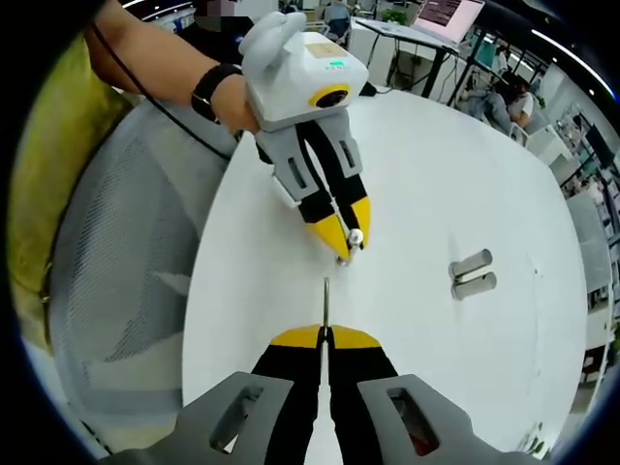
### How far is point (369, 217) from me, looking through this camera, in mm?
182 mm.

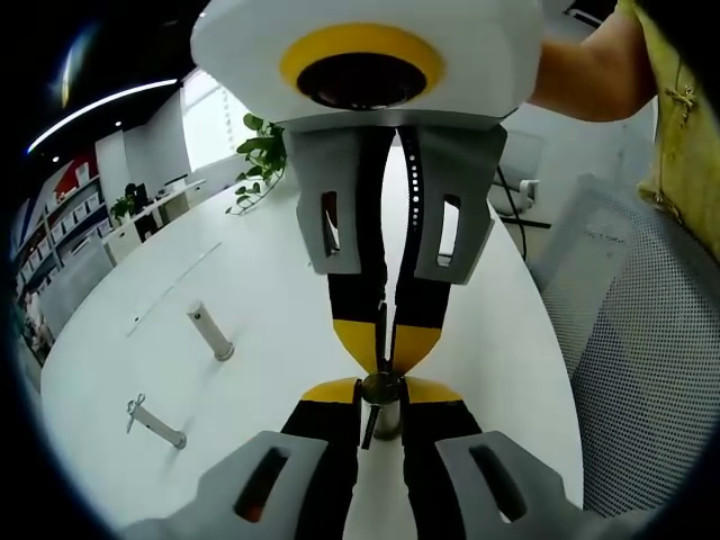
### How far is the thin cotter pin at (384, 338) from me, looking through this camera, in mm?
117 mm.

